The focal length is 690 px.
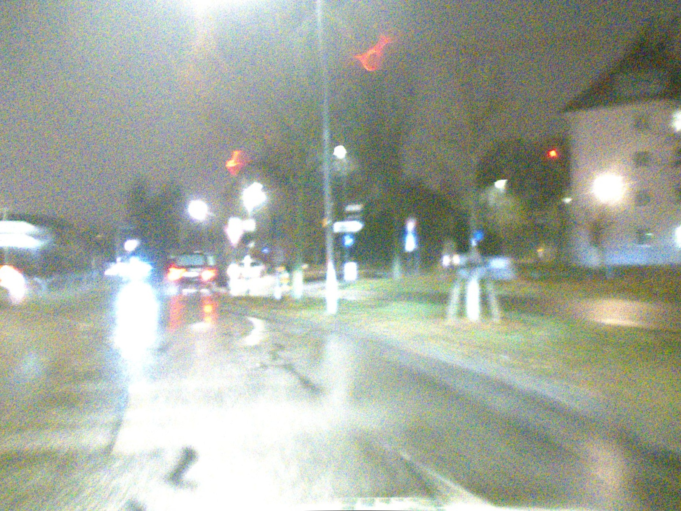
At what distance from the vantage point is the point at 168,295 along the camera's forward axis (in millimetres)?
32385

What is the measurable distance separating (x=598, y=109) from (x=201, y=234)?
36.7 metres

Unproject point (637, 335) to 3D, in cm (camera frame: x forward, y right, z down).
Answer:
(1187, 518, 133)

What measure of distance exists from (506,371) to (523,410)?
1728mm

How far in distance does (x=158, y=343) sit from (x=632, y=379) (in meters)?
8.74

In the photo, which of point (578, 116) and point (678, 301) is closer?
point (678, 301)

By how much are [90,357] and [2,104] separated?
20.6 m

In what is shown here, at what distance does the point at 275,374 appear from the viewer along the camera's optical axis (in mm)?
9077

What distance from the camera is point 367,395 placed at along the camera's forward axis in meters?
7.85

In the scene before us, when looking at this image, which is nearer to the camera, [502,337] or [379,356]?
[379,356]

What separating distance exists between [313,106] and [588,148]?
36.0 metres

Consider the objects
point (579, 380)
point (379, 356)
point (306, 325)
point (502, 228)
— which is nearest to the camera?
point (579, 380)

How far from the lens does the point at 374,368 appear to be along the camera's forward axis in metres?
9.42

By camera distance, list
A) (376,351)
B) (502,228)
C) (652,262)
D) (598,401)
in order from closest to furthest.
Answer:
(598,401), (376,351), (652,262), (502,228)

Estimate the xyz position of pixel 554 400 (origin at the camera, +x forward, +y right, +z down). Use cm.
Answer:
(734, 230, 149)

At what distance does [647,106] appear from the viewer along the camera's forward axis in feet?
166

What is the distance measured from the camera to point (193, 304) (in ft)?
106

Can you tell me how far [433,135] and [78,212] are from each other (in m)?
19.6

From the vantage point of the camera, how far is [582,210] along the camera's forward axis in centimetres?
5322

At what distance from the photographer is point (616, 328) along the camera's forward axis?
12937 millimetres

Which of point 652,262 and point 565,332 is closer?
point 565,332

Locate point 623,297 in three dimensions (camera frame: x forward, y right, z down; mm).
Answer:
(19062, 7920, 1123)

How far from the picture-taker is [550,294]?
21616mm
